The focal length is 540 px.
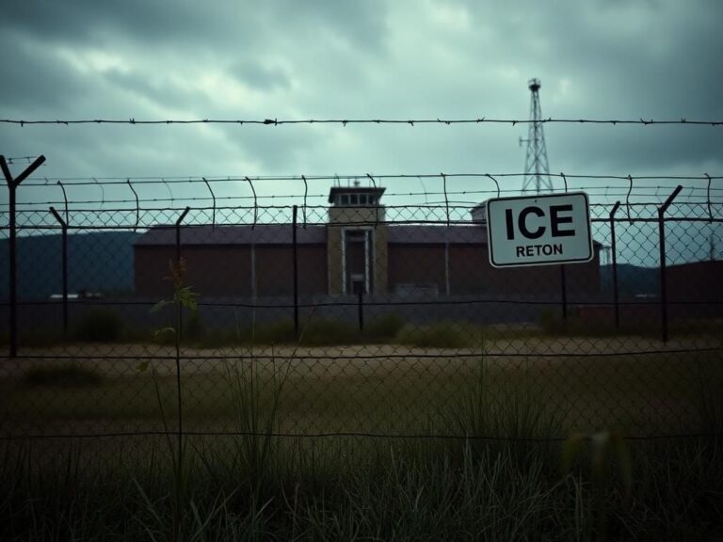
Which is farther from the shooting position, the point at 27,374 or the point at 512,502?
the point at 27,374

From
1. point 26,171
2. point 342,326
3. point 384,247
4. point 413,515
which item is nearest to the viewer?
point 413,515

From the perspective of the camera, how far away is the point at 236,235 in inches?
1113

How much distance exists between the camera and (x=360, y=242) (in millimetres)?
30562

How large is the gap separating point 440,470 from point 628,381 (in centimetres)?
446

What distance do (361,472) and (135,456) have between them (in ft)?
5.67

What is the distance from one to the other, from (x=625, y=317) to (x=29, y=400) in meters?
12.4

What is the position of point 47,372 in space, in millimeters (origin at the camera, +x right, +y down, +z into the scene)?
(-3897, 1256, 6688)

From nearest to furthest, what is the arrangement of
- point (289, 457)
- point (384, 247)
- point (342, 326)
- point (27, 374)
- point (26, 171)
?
point (289, 457)
point (26, 171)
point (27, 374)
point (342, 326)
point (384, 247)

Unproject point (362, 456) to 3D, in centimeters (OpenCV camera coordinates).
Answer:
(1, 111, 322)

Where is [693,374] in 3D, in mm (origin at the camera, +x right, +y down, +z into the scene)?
(2534, 794, 4113)

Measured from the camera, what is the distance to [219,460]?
9.94 feet

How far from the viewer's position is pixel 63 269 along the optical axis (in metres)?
8.94

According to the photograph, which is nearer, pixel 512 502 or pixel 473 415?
pixel 512 502

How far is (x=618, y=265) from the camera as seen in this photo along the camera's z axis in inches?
213

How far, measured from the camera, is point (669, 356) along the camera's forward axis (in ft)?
24.9

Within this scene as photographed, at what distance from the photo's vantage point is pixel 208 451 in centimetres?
356

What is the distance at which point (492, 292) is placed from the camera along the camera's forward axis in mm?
25156

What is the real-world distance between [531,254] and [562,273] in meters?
6.37

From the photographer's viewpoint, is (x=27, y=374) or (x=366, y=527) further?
(x=27, y=374)

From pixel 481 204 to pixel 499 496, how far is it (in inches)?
85.8

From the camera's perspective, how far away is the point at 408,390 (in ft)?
19.4

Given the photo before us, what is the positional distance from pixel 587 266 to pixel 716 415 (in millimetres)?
19716
